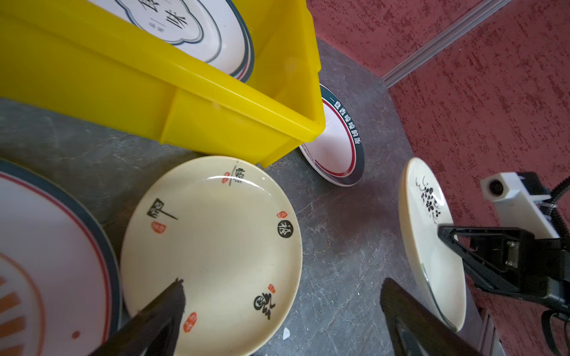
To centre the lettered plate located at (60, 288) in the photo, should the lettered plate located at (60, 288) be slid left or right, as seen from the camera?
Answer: Right
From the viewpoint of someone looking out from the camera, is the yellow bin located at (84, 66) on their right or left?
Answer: Left
